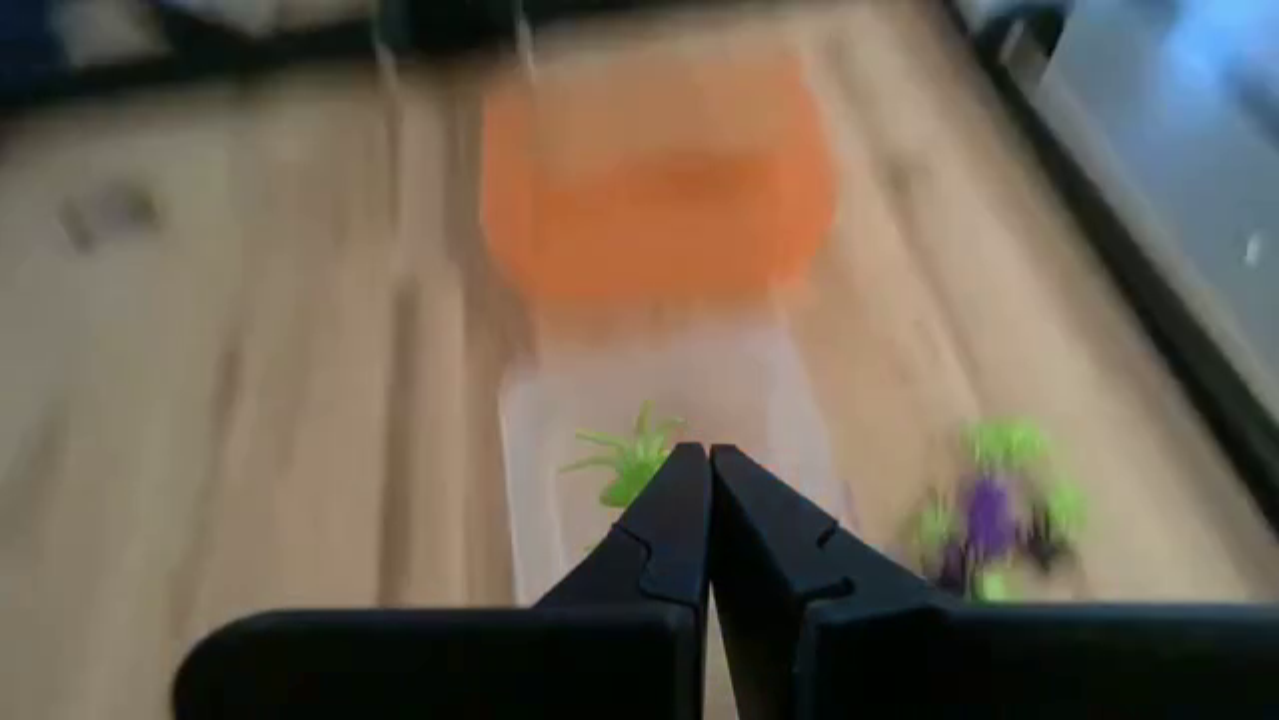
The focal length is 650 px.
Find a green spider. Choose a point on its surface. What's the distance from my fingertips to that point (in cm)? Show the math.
Where the fingertips would meet: pixel (714, 471), depth ~ 10.9 cm
Green spider: pixel (1010, 443), depth ~ 31.5 cm
Ahead = object depth - fingertip depth = 31.5 - 10.9 = 20.6 cm
Right of the fingertips ~ 16.5 cm
Down from the fingertips ~ 2.2 cm
Distance = sqrt(ahead**2 + right**2 + down**2) = sqrt(20.6**2 + 16.5**2 + 2.2**2) = 26.5 cm
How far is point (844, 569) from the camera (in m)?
0.064
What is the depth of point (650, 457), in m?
0.327
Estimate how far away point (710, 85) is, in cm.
41.9
